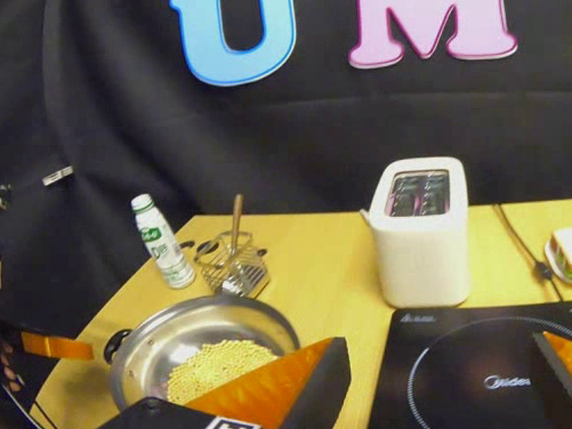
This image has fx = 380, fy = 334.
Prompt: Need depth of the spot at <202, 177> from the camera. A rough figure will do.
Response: approx. 98 cm

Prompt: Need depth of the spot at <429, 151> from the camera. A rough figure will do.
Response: approx. 76 cm

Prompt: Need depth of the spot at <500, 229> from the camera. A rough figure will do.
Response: approx. 58 cm

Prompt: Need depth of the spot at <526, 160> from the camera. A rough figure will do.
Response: approx. 69 cm

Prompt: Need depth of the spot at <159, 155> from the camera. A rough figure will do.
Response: approx. 98 cm

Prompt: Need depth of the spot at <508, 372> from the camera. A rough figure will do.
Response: approx. 29 cm

